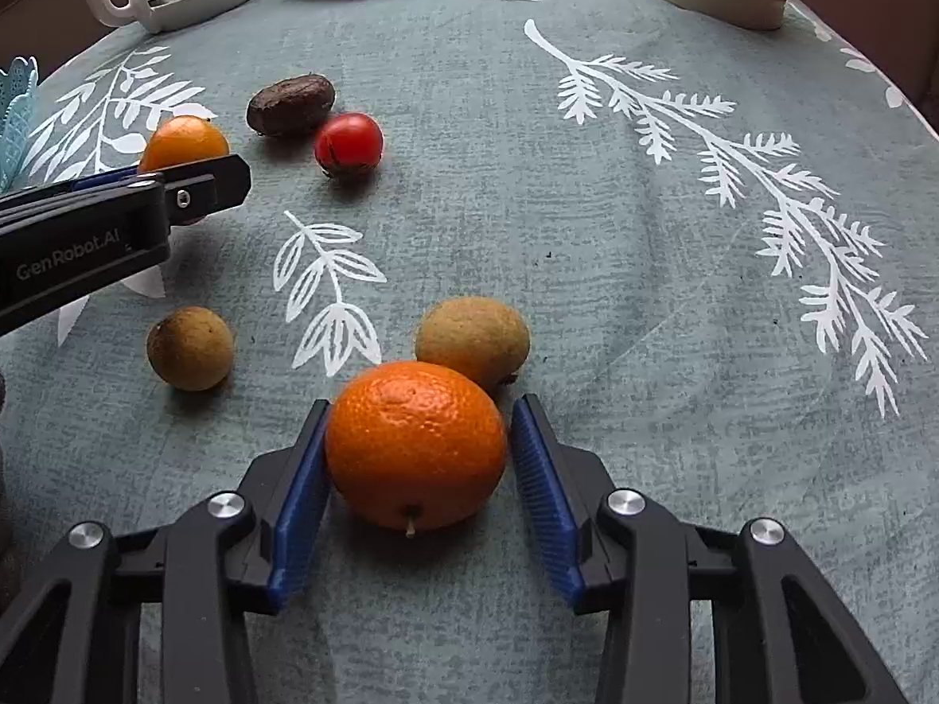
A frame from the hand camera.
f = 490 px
the orange at (414, 441) grasp width = 3.7 cm
viewer distance to the orange at (414, 441) = 9.0 cm
